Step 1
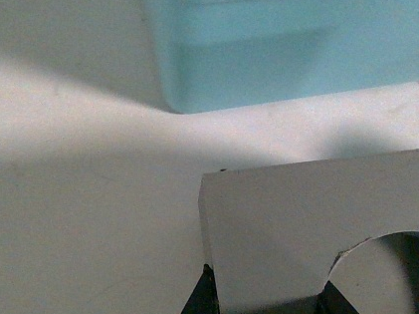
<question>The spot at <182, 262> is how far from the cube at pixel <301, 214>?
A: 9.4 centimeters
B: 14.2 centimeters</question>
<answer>A</answer>
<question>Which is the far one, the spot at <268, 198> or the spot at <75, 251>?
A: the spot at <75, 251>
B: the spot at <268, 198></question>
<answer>A</answer>
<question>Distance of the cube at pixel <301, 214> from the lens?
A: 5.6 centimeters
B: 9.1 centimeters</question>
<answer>B</answer>
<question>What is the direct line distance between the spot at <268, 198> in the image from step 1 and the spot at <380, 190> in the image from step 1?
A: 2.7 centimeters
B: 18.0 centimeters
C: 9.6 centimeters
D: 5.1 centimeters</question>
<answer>A</answer>
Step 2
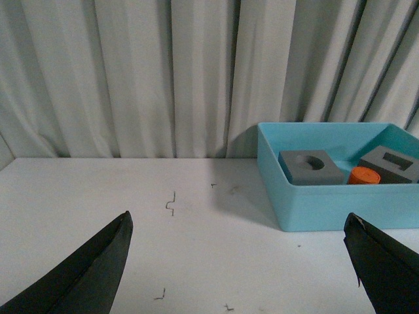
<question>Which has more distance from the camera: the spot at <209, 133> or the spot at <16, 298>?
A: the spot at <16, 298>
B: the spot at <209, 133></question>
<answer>B</answer>
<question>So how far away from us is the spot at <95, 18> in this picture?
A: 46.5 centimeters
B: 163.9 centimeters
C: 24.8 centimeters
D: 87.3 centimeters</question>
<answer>A</answer>
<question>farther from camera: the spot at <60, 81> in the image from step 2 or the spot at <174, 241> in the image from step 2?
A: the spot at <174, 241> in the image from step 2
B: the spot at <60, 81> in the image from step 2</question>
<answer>B</answer>
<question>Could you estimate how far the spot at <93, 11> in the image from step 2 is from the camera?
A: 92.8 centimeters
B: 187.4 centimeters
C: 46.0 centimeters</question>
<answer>C</answer>
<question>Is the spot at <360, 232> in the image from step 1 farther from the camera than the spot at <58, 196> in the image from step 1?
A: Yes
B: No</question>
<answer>B</answer>
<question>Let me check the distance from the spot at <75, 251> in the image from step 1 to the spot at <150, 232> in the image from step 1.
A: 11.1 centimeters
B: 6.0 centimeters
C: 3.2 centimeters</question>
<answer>C</answer>
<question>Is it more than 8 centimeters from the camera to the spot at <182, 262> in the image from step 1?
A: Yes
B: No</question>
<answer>A</answer>
